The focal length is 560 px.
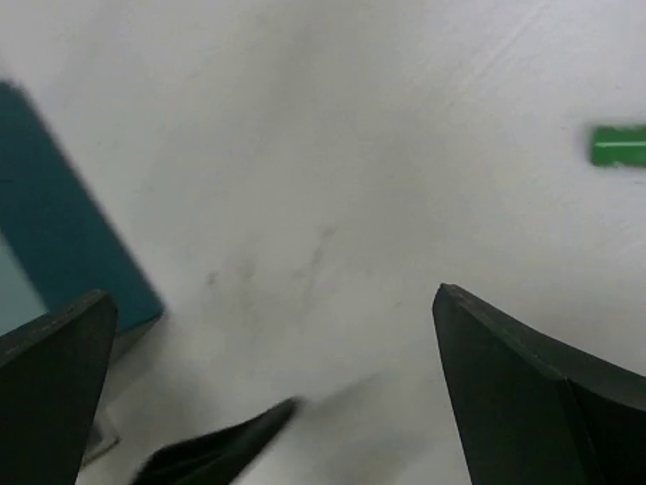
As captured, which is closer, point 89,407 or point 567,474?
point 567,474

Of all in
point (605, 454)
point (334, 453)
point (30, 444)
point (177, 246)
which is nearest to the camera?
point (605, 454)

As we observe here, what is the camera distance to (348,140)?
31.3 cm

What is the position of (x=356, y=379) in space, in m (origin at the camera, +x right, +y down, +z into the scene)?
(0.020, 0.083, 0.341)

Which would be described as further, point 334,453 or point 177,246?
point 177,246

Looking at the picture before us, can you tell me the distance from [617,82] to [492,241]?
0.297 ft

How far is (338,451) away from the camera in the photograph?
35.8 cm

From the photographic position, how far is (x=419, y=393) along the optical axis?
323 millimetres

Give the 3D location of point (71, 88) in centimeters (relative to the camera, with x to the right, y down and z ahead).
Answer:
(-19.0, -11.6, 40.7)

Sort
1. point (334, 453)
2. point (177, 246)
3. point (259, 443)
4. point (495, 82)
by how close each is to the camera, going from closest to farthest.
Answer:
point (259, 443), point (495, 82), point (334, 453), point (177, 246)

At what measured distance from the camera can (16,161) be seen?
0.399 m

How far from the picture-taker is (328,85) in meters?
0.311

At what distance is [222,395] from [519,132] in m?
0.262

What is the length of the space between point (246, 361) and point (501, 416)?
29.0 centimetres

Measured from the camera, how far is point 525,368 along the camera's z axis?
3.69 inches

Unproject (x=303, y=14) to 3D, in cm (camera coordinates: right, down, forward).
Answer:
(-1.1, -12.8, 31.0)

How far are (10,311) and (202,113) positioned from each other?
0.557 ft

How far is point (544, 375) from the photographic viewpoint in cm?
8.8

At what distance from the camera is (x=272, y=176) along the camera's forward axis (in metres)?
0.340

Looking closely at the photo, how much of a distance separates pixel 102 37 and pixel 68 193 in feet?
0.391

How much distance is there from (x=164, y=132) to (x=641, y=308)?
295 millimetres

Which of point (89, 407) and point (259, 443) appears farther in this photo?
point (259, 443)

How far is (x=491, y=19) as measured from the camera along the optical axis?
0.266 meters
